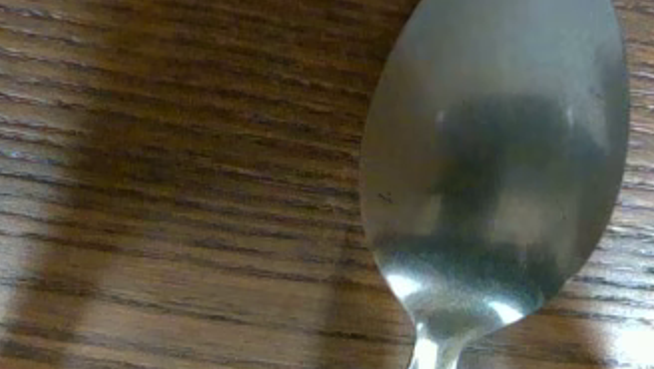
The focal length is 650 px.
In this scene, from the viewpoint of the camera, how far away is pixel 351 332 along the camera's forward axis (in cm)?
9.0

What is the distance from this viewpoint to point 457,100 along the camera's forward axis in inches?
2.82

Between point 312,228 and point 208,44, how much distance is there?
0.026 metres

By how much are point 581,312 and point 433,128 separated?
0.127ft

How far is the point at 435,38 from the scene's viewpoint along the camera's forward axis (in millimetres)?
72

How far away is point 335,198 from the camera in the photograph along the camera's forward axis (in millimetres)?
84

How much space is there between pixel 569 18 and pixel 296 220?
40 millimetres

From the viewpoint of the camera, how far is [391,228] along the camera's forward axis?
0.244ft

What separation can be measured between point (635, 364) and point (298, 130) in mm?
60

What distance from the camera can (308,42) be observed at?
0.077 metres

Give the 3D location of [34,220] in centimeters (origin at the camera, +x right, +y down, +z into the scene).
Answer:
(-3.8, 0.5, 8.2)

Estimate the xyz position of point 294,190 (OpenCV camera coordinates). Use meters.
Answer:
(-0.004, 0.001, 0.083)

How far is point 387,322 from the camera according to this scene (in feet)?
0.296

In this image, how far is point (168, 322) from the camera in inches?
3.49

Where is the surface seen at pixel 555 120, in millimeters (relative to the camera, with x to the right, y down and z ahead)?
(25, -7, 72)

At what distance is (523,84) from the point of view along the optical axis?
7.1cm

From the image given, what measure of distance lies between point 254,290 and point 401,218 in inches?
0.99
